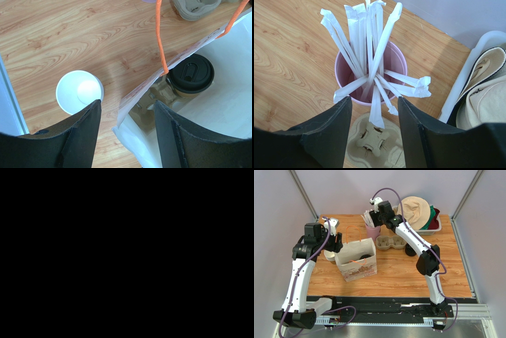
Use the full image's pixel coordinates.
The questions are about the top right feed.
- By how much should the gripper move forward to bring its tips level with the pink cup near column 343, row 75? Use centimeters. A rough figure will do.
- about 9 cm
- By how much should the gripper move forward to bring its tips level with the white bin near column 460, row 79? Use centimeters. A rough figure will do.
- about 10 cm
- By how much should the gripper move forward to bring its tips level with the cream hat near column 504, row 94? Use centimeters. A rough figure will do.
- about 4 cm
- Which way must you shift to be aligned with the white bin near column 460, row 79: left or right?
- right
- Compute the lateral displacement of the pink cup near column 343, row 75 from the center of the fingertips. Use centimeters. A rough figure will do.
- 5 cm to the left
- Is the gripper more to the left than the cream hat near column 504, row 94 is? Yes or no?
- yes
